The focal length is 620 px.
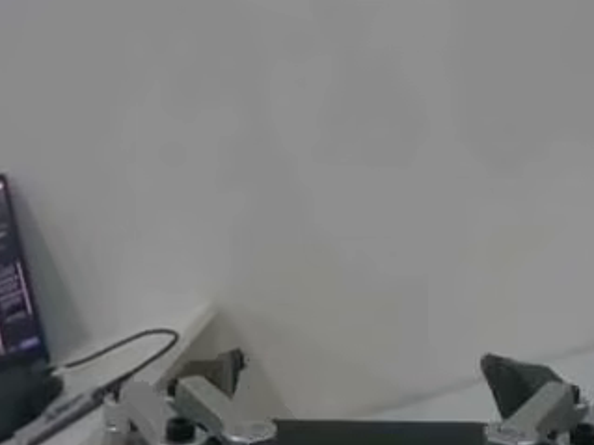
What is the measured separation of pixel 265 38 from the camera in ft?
2.485

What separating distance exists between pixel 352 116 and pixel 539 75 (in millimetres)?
220

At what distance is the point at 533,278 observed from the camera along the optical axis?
0.718 metres

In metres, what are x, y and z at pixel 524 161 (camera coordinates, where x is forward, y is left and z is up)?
(0.699, -0.265, 0.072)

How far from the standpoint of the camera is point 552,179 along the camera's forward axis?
2.276 ft

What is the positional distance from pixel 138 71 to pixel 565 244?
1.887 ft

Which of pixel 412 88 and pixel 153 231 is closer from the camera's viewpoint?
pixel 412 88

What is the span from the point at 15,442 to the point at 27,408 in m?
0.045

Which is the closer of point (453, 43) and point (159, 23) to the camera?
point (453, 43)

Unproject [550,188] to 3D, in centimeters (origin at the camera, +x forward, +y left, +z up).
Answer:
(69.6, -29.6, 3.9)

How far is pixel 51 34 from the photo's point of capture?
0.835 metres

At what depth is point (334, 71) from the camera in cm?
74.1

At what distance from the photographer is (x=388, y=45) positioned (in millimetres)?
719

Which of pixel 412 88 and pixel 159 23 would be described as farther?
pixel 159 23

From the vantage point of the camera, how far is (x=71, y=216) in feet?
2.868

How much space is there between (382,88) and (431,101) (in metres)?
0.060

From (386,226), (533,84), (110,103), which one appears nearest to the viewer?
(533,84)

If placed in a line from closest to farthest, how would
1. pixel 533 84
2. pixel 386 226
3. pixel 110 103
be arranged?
pixel 533 84 < pixel 386 226 < pixel 110 103

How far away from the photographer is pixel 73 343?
2.987ft

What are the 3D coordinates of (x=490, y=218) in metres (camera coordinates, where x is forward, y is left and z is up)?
(0.720, -0.232, 0.005)

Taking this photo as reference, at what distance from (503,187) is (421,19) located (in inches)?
8.56

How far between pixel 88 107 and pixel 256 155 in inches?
9.53

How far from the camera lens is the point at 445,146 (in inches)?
28.36
